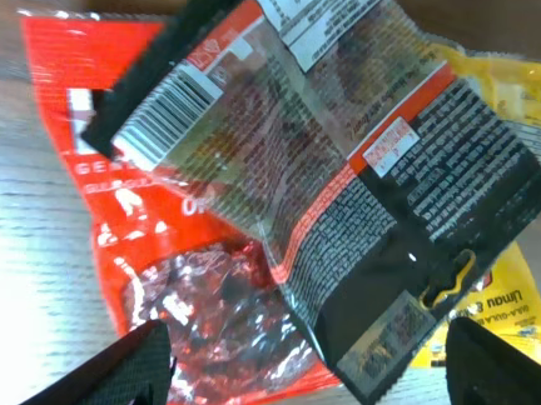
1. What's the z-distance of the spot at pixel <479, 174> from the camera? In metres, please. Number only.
0.155
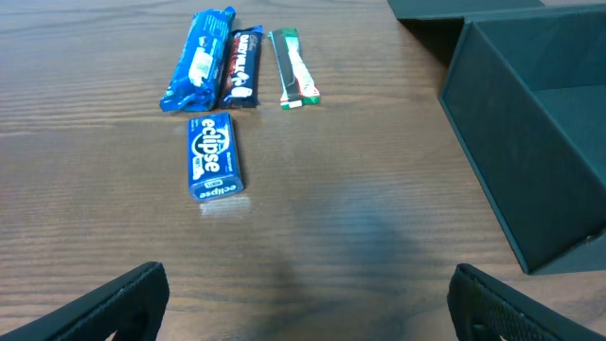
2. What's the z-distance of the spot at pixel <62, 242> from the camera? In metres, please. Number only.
0.232
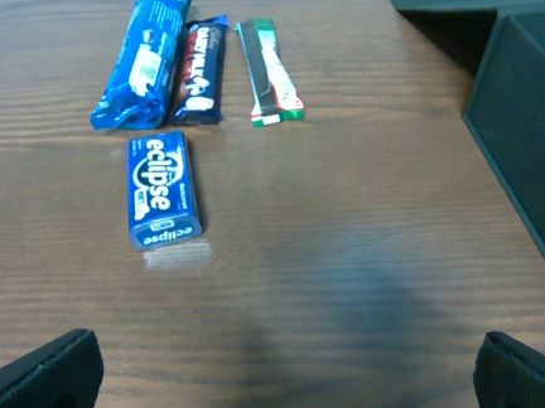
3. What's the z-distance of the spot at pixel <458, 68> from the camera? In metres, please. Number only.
0.337
